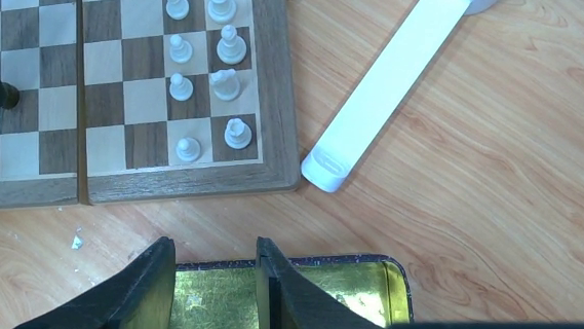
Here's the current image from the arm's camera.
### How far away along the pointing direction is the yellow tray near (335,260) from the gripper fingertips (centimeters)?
I'd say 5.3 centimeters.

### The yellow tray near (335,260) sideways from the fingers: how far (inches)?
Should be 2.6 inches to the right.

